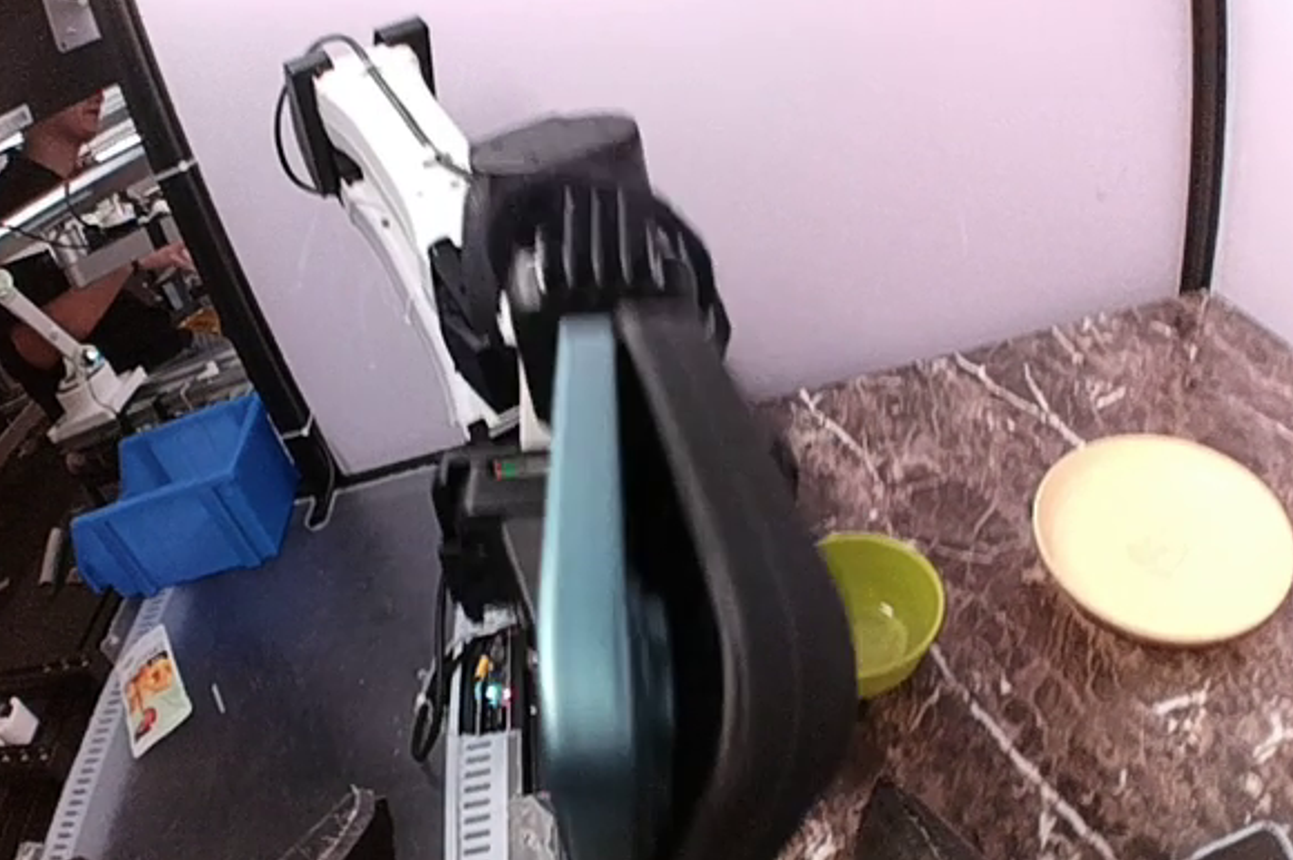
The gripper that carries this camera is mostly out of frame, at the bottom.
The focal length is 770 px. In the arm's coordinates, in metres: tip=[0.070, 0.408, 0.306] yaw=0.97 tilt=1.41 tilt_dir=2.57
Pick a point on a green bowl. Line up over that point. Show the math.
Green bowl: at (888, 584)
Where the gripper would land: below the image
Offset right in the image ≈ 0.111 m
Offset up in the image ≈ 0.280 m
Image right, in the arm's axes = (cos(yaw), sin(yaw)) = (cos(0.97), sin(0.97)) = (0.565, 0.825)
Image up, in the arm's axes = (-sin(yaw), cos(yaw)) = (-0.825, 0.565)
Move = offset right · image right + offset up · image up = 0.111 · (0.565, 0.825) + 0.280 · (-0.825, 0.565) = (-0.168, 0.250) m
New position = tip + move = (0.070, 0.408) + (-0.168, 0.250) = (-0.098, 0.658) m
Length of the move = √((-0.168)² + 0.250²) = 0.301 m
Lined up before moving (within 0.02 m)? 0.301 ≥ 0.02, so no
